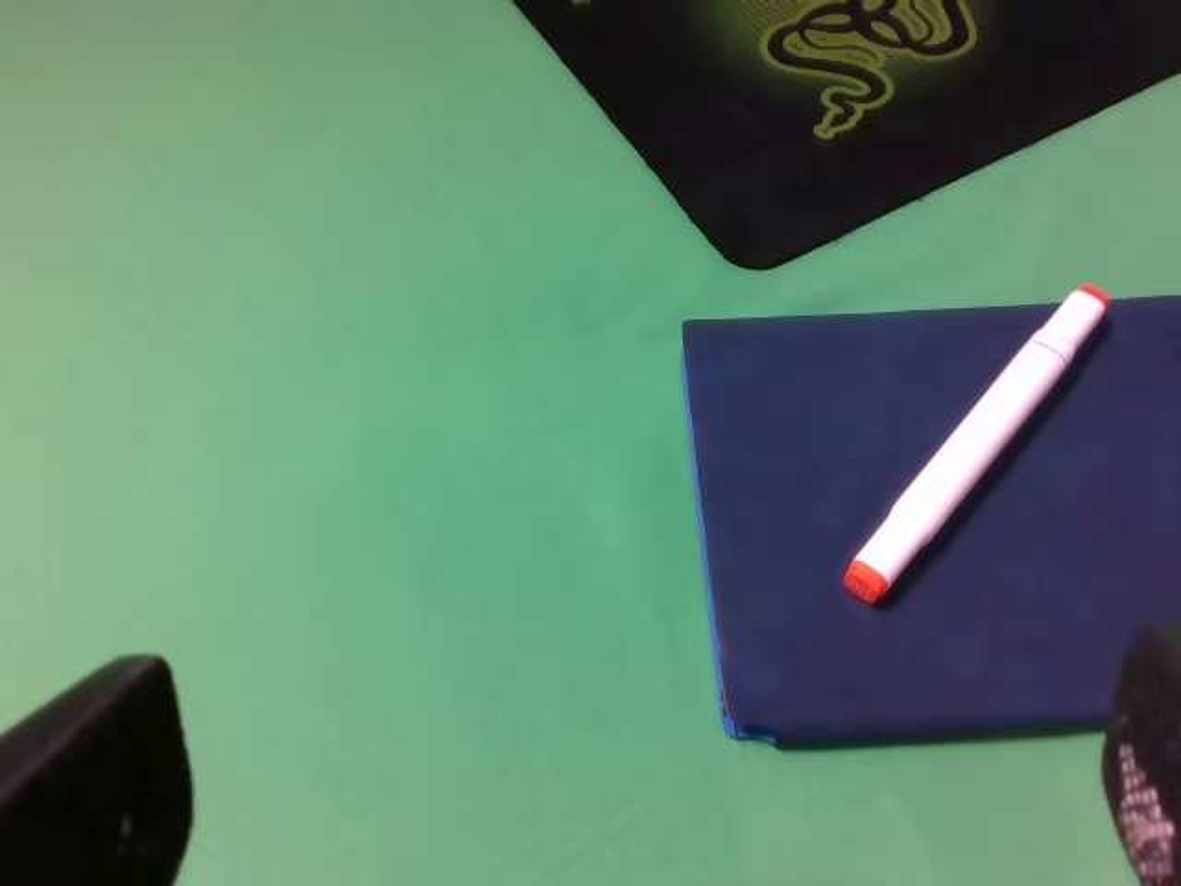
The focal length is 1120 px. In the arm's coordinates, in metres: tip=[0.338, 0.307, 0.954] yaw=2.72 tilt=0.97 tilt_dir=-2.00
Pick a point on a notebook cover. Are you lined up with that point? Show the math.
Notebook cover: pixel (1006, 628)
Going straight down, the gripper lands: below the picture
Gap right in the picture ≈ 0.130 m
Gap up in the picture ≈ 0.104 m
Picture right, in the arm's axes = (cos(yaw), sin(yaw)) = (cos(2.72), sin(2.72)) = (-0.912, 0.409)
Picture up, in the arm's axes = (-sin(yaw), cos(yaw)) = (-0.409, -0.912)
Move = gap right × picture right + gap up × picture up = 0.130 × (-0.912, 0.409) + 0.104 × (-0.409, -0.912) = (-0.161, -0.042) m
New position = tip + move = (0.338, 0.307) + (-0.161, -0.042) = (0.177, 0.265) m
Distance to move = √((-0.161)² + (-0.042)²) = 0.166 m
Lined up (within 0.02 m)? 0.166 ≥ 0.02, so no
